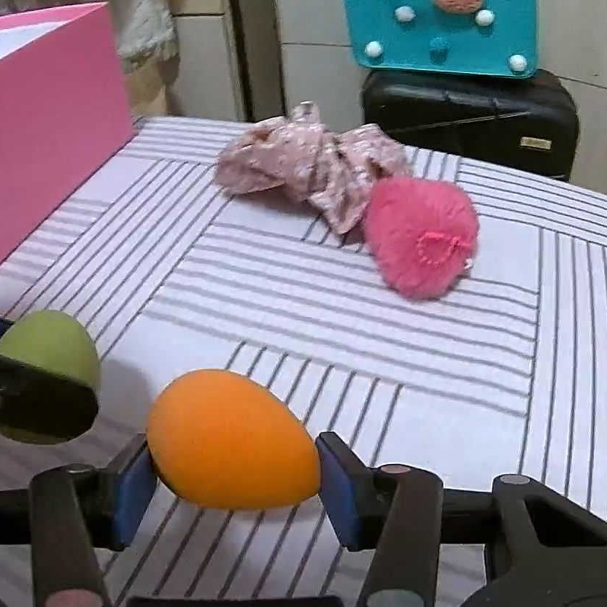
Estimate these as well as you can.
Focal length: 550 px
If the orange sponge near (x=227, y=446) were shoved straight toward the fluffy pink pom-pom, which way would it slide in the camera's view, left or right? Right
Cropping steadily from the right border, which object starts losing pixels first: the green sponge near (x=49, y=341) or the fluffy pink pom-pom? The fluffy pink pom-pom
If the picture were rotated 90 degrees to the left, would the green sponge near (x=49, y=341) sit above or below the orange sponge near (x=227, y=446)? Below
Suppose someone insists the orange sponge near (x=227, y=446) is not closer to the camera than the fluffy pink pom-pom. Are they right or wrong? Wrong
With fake shallow focus locked on the nearest part of the scene, which of the orange sponge near (x=227, y=446) or the fluffy pink pom-pom would look softer? The fluffy pink pom-pom
